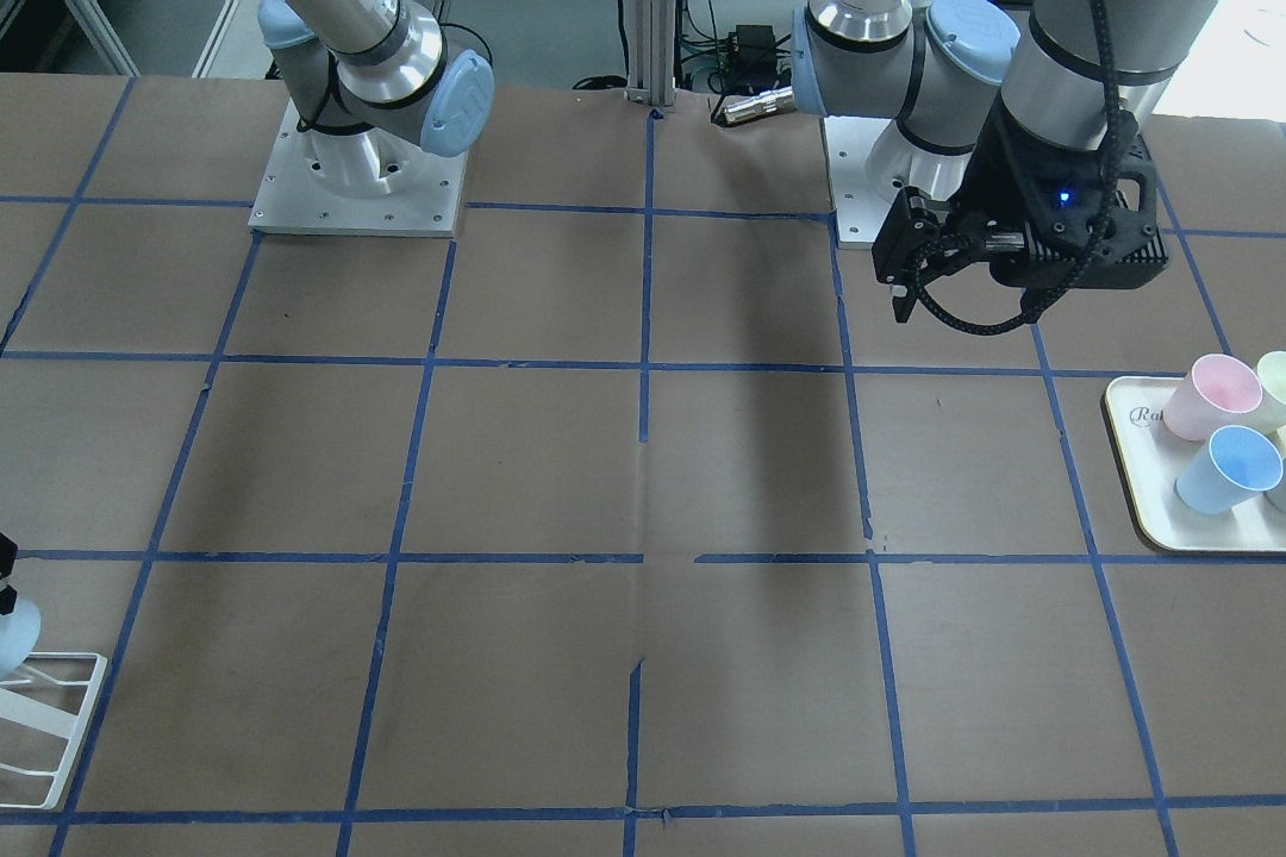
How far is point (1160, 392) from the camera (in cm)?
98.0
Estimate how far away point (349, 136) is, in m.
0.999
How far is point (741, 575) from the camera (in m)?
0.847
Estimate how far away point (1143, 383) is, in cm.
98.2
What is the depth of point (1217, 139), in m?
1.215
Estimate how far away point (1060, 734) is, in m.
0.784
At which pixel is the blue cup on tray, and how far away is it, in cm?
(1237, 464), 89.5 cm
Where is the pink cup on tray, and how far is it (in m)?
(1218, 387), 0.937 m
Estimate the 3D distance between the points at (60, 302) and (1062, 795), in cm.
121.4
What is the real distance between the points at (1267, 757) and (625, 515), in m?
0.656
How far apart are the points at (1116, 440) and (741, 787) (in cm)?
56.9
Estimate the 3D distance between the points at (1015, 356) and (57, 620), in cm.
104.7
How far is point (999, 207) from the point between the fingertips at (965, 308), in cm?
12.5
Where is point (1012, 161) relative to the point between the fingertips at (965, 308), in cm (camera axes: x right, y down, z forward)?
-2.0, -5.5, -14.5
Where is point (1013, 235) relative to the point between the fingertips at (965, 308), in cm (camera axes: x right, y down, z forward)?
-2.8, -1.1, -16.9
